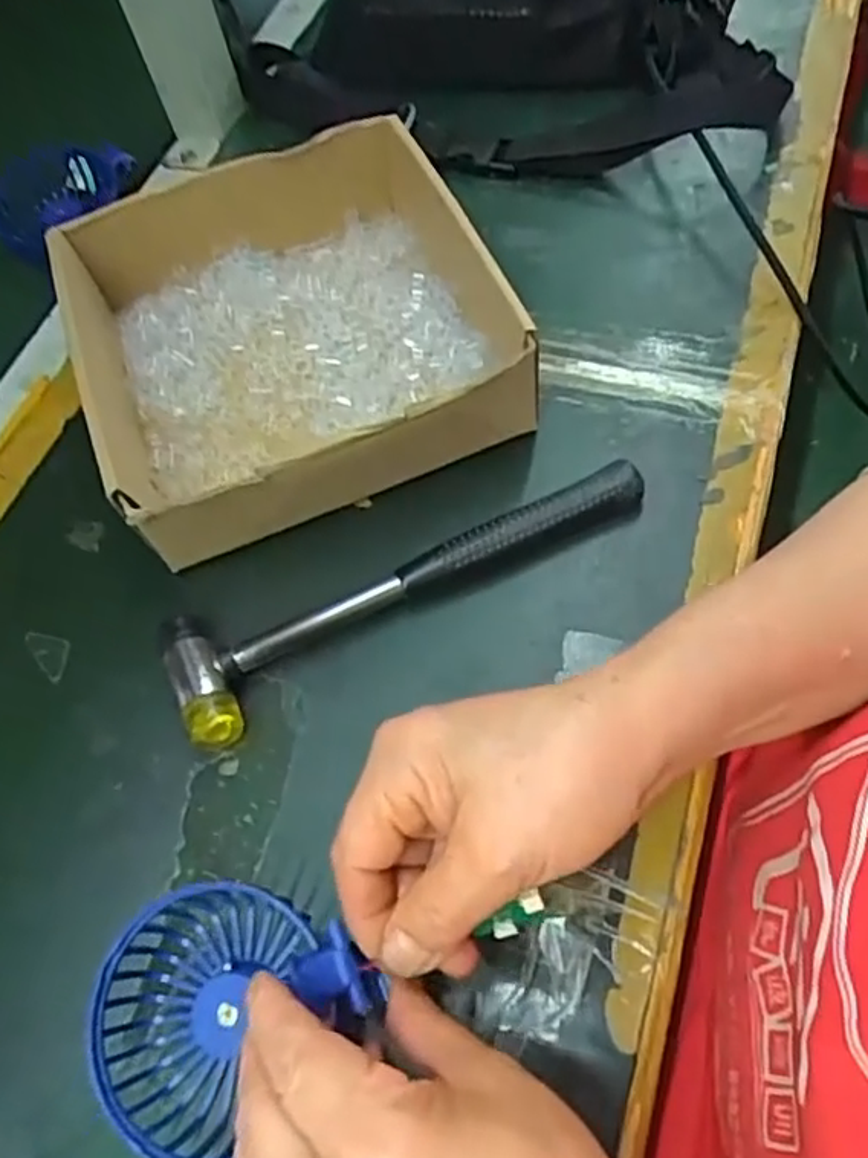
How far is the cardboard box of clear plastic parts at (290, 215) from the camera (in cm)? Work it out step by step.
Opposite edges: (88, 434), (504, 272)
Physical size across the line of sight ≈ 23.5 cm
Apparent size = sqrt((504 - 88)^2 + (434 - 272)^2) = 446 px
Focal length ≈ 850 px
Depth = focal length * physical size / apparent size = 850 * 23.5 / 446 = 44.8 cm
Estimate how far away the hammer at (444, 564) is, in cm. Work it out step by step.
Opposite edges: (167, 678), (639, 506)
Physical size across the line of sight ≈ 23.9 cm
Apparent size = sqrt((639 - 167)^2 + (678 - 506)^2) = 502 px
Depth = focal length * physical size / apparent size = 850 * 23.9 / 502 = 40.5 cm
